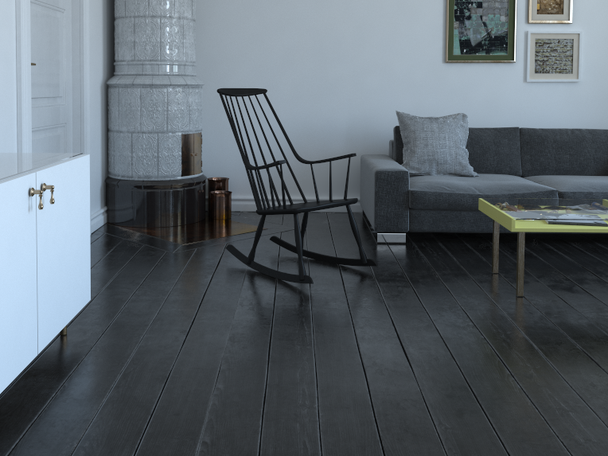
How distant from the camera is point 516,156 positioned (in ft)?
17.2

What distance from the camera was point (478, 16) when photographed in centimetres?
544

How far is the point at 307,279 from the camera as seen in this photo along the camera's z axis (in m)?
3.59

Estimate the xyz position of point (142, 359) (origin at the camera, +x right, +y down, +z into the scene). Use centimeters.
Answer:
(-60, 48, 269)

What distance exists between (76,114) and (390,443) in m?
3.24

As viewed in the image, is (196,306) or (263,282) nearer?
(196,306)

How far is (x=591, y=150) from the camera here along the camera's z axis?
5.23 m

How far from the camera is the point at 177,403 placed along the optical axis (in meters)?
2.35

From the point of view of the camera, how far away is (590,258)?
14.1ft

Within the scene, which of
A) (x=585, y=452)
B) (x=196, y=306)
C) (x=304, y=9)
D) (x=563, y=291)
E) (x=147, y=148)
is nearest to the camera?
(x=585, y=452)

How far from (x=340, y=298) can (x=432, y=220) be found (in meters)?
1.35

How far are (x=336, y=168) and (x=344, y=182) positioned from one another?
134 millimetres

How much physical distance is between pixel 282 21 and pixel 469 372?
361 centimetres

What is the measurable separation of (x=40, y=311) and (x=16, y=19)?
1728 millimetres

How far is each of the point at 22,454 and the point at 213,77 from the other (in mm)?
3930

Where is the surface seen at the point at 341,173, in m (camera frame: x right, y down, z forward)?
(0.31, -0.44, 5.68)

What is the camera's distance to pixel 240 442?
83.3 inches

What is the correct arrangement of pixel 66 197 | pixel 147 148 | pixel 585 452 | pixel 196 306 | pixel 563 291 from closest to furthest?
pixel 585 452 → pixel 66 197 → pixel 196 306 → pixel 563 291 → pixel 147 148

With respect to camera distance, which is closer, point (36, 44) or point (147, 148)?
point (36, 44)

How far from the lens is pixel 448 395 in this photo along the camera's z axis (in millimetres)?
2440

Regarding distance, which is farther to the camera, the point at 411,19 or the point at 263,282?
the point at 411,19

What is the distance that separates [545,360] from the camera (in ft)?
8.99

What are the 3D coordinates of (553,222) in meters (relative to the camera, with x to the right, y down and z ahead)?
(1.21, -0.03, 3.47)
